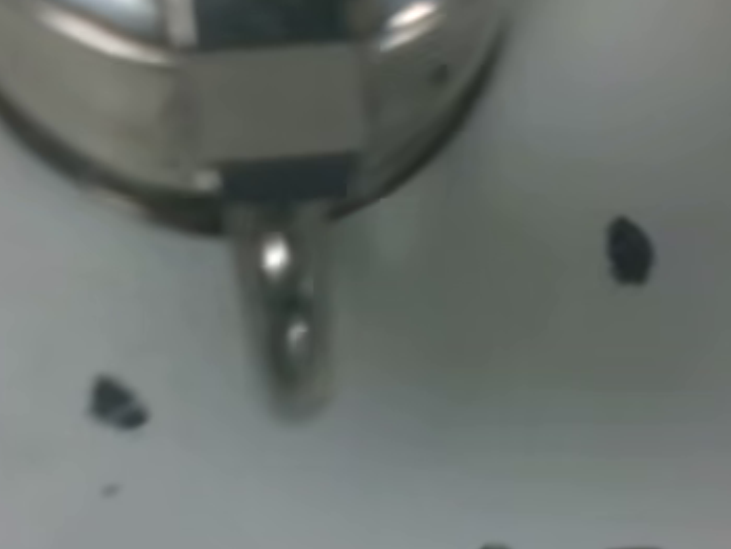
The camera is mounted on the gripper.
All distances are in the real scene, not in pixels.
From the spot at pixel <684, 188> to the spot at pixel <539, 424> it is 5 cm.
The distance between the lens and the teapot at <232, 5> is 12 cm.
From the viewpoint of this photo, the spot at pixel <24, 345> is 21 cm away.
